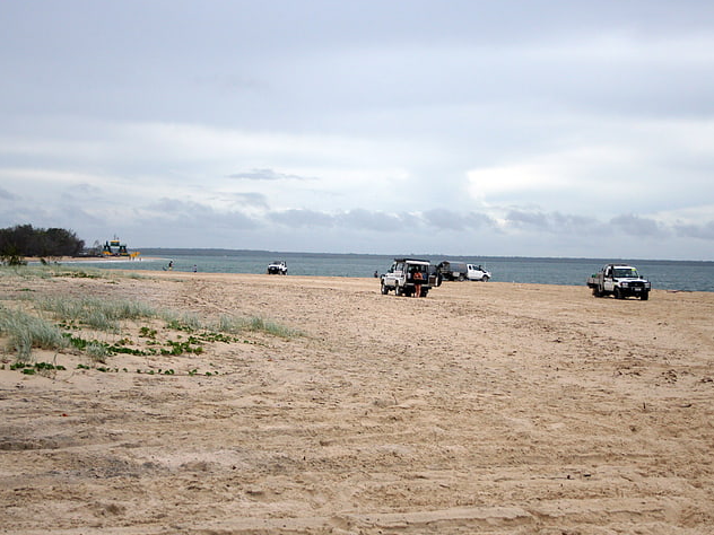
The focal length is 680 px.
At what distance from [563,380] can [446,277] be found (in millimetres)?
53672

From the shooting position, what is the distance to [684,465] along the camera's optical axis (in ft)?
21.2

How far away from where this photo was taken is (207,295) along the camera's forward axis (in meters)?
30.0

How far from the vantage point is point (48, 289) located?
24.1m

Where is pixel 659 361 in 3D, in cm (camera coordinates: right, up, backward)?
(604, -189, -1346)

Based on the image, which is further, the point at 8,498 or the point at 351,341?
the point at 351,341

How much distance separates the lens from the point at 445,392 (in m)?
9.76

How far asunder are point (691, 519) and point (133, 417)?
550 cm

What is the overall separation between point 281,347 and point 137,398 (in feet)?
16.1

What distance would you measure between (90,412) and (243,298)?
21.4 m

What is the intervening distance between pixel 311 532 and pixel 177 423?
9.82 ft

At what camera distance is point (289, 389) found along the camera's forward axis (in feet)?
30.6

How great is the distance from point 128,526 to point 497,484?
3010 millimetres

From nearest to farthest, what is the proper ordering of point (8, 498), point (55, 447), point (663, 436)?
1. point (8, 498)
2. point (55, 447)
3. point (663, 436)

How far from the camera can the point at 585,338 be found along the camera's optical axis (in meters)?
17.3

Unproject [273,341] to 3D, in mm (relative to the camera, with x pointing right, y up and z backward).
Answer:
(-1640, -1470, -13569)

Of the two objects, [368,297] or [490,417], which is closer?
[490,417]

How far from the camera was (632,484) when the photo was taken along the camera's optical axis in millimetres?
5903

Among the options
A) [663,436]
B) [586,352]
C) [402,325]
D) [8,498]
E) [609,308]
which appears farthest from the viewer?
[609,308]

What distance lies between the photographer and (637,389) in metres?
10.4

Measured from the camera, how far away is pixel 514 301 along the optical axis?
109 ft

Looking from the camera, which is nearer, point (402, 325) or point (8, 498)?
point (8, 498)

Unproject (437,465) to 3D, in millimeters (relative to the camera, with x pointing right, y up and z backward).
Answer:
(758, -1860, -6363)
